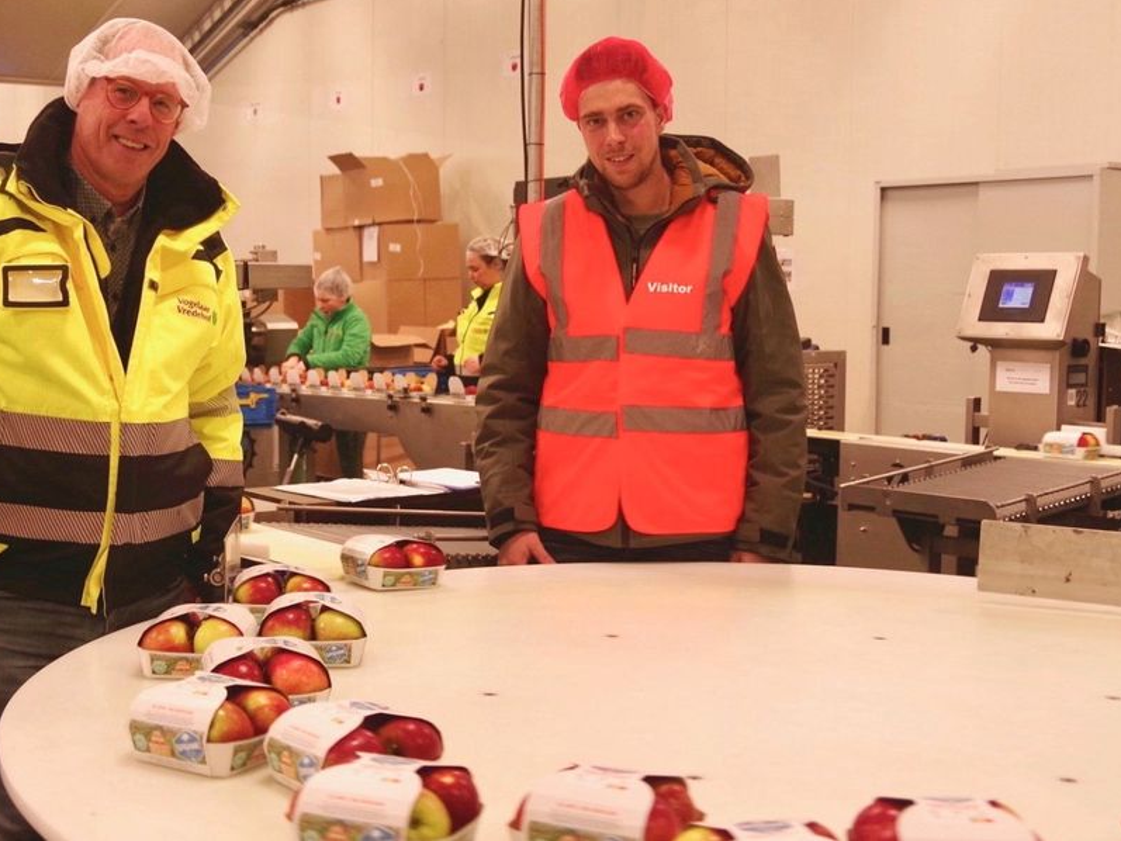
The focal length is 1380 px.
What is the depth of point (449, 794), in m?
1.00
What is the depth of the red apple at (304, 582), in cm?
168.4
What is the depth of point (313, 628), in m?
1.52
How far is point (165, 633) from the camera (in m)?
1.46
